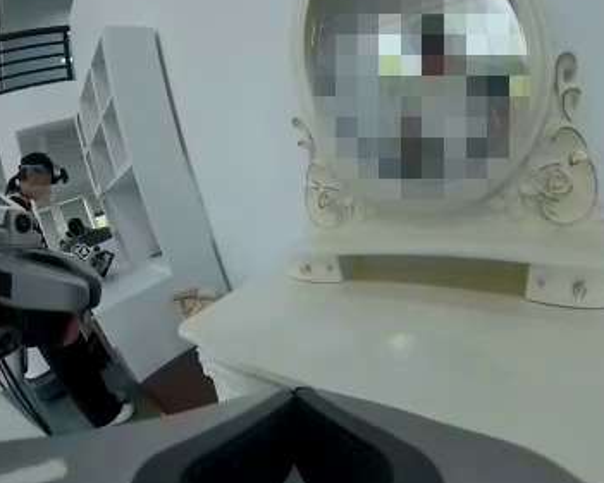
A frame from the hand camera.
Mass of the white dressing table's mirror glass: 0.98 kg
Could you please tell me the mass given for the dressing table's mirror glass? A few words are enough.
0.98 kg

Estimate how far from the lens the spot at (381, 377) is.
33.7 cm

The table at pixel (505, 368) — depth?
28.2 cm

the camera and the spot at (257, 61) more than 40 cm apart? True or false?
true

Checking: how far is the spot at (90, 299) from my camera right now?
16.0 cm

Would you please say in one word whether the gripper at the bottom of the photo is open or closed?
Closed

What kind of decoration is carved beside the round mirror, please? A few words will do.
Roses and curling scrolls

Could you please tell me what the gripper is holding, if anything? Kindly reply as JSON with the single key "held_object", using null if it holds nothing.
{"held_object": null}

